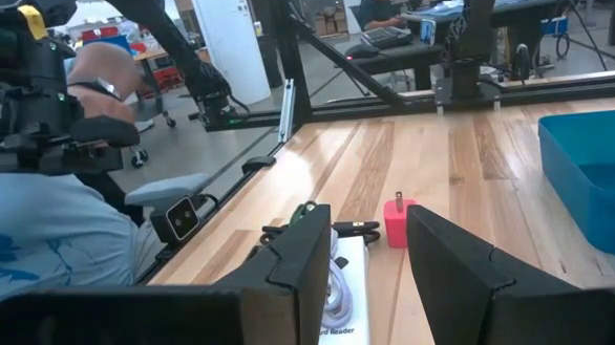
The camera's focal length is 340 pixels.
[request] Which direction on screen, down or up, brings the small pink-red block near (396,222) to the white printed card near (358,282)?
[reply] down
[request] The gripper should line up with the small pink-red block near (396,222); which way should it move sideways?
[reply] right
